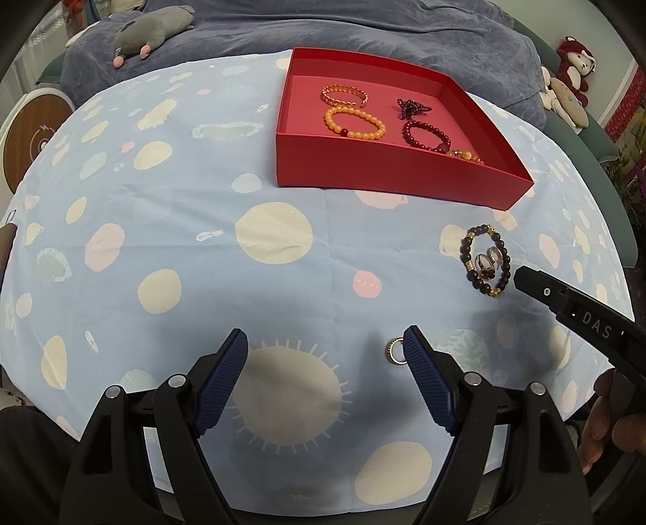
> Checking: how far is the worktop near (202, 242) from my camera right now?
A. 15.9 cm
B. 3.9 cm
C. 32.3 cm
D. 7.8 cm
A
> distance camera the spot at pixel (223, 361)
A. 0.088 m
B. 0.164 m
A
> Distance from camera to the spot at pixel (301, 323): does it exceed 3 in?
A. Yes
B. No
A
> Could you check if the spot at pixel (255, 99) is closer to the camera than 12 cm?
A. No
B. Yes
A
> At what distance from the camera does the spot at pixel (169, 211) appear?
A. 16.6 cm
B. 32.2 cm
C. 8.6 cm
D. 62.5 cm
A
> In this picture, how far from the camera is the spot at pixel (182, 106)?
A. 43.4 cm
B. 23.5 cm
B
